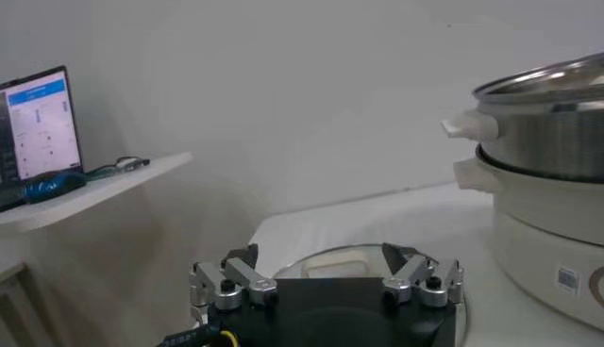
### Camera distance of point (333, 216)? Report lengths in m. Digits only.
0.673

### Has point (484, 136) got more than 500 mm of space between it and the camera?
no

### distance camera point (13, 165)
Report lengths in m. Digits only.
0.730

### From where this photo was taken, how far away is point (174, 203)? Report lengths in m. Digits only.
0.823

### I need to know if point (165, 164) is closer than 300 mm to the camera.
no

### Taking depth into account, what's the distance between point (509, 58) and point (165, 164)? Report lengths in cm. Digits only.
69.5

